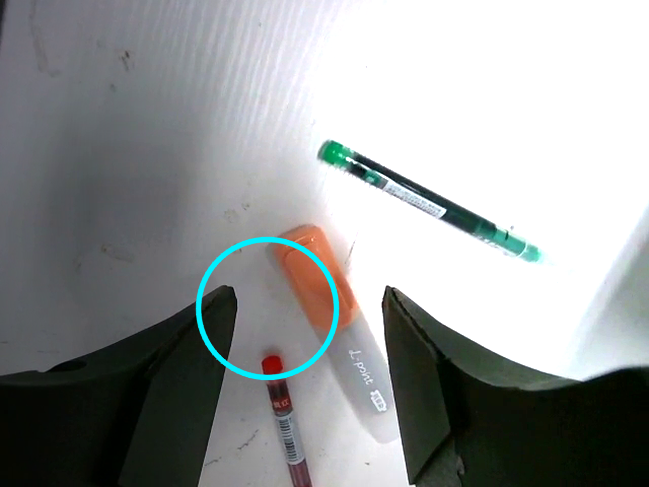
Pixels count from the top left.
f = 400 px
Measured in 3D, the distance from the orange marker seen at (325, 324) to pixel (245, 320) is 3.8 cm.
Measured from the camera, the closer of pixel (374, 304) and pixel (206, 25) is pixel (206, 25).
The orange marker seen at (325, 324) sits 17.7 cm from the camera.
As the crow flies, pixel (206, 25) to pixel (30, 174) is 9.2 cm.
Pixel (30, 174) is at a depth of 15.9 cm.
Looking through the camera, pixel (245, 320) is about 18.6 cm away.
